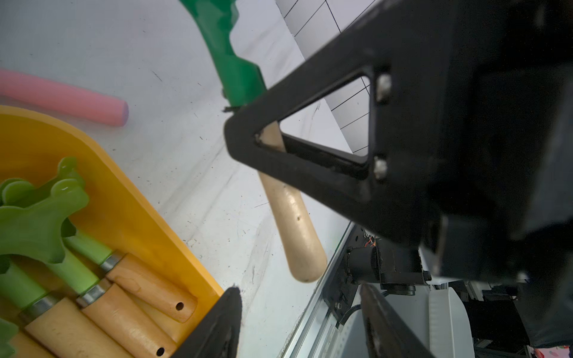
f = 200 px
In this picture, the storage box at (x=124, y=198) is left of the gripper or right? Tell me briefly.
To center on the storage box at (x=124, y=198), the arm must translate left.
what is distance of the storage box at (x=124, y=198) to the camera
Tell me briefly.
The distance between the lens and the storage box at (x=124, y=198) is 15.6 centimeters.
